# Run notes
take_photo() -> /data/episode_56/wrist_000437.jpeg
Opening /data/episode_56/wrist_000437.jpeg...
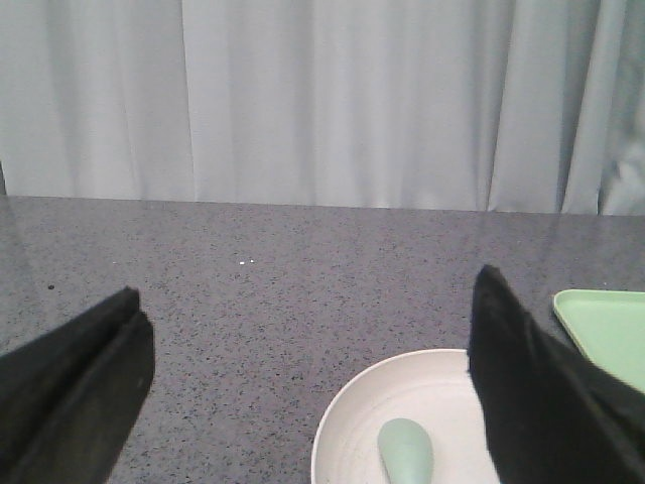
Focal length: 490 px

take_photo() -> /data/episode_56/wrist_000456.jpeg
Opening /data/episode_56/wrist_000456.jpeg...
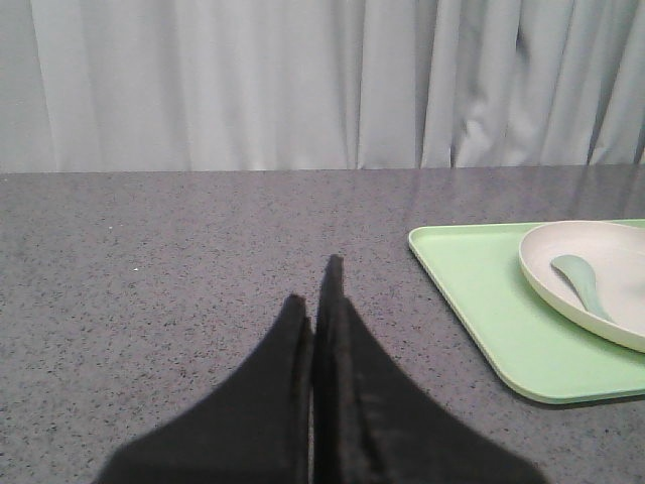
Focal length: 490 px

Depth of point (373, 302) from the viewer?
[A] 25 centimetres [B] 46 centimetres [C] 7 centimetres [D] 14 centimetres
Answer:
B
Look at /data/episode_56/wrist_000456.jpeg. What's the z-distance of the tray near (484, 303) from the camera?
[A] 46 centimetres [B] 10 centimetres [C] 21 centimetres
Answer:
A
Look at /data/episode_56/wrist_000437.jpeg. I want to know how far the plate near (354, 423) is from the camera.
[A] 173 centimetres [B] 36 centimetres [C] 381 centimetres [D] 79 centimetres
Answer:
B
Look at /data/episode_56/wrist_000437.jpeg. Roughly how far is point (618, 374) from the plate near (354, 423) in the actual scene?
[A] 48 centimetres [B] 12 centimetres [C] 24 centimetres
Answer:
C
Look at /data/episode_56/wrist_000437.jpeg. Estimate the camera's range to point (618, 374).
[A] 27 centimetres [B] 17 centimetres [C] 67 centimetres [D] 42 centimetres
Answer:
D
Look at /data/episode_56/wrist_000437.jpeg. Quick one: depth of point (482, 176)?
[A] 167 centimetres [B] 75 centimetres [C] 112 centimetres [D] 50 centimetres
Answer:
B
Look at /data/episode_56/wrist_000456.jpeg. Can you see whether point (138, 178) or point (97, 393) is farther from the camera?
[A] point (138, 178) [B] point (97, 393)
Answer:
A
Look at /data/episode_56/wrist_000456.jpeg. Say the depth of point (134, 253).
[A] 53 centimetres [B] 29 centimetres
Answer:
A
